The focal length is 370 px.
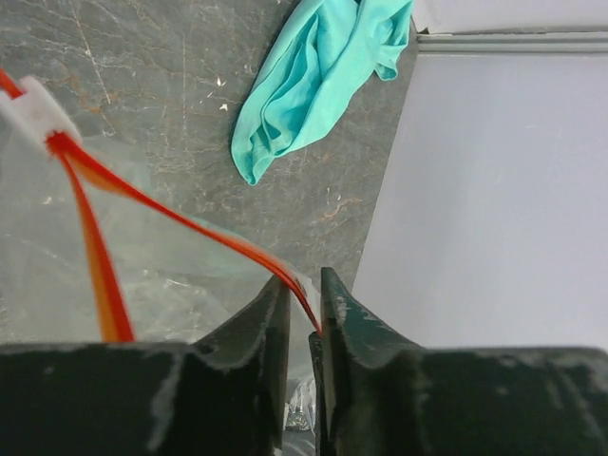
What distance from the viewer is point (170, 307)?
383 mm

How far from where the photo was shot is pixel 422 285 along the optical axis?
781 millimetres

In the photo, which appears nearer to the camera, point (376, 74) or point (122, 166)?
point (122, 166)

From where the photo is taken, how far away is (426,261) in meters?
0.784

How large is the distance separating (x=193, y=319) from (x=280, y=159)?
22.3 centimetres

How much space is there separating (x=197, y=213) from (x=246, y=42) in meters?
0.185

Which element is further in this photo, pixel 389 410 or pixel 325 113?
pixel 325 113

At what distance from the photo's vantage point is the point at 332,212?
2.120 feet

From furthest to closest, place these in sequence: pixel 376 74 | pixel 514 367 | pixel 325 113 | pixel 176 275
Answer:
pixel 376 74 > pixel 325 113 > pixel 176 275 > pixel 514 367

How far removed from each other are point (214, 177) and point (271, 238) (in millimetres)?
143

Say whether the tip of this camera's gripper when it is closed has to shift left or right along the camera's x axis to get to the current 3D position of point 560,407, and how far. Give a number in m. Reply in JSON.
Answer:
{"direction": "right", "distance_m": 0.023}

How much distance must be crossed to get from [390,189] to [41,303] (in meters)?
0.693

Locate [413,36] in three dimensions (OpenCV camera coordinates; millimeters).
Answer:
(222, -408, 786)

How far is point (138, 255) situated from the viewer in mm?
335

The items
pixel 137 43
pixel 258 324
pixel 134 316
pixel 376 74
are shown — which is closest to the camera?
pixel 258 324

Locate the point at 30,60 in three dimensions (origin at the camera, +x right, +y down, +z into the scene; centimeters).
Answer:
(-17.8, -10.7, 23.4)

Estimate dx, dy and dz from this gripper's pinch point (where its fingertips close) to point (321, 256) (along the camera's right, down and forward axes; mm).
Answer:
(23, 31, 501)

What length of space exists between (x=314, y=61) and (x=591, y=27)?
0.585 m

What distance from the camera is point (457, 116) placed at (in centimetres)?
79.1

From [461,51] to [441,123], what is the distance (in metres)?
0.165

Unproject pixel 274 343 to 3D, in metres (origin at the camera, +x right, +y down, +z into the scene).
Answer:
(-0.008, 0.025, 0.080)

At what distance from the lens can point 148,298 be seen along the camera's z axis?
0.358 metres

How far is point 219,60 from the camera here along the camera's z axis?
361 millimetres

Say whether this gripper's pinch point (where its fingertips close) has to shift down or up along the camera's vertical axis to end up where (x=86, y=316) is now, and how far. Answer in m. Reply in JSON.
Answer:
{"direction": "down", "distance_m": 0.056}

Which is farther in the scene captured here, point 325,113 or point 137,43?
point 325,113

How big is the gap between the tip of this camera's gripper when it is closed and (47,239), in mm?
223

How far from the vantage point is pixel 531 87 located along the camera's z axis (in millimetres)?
733
